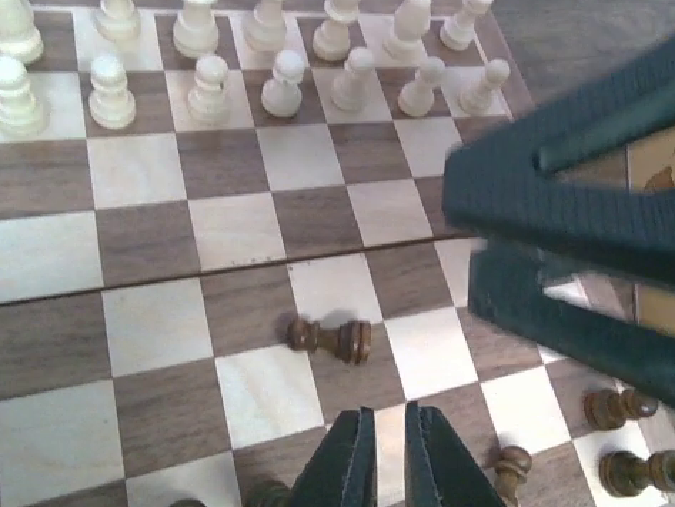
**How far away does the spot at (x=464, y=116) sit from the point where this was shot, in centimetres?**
25.8 cm.

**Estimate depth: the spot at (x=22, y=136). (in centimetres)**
20.3 cm.

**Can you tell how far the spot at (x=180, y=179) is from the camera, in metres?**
0.211 m.

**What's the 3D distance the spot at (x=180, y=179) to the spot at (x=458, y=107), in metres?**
0.132 m.

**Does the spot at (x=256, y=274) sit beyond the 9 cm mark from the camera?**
Yes.

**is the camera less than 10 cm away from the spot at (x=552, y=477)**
No.

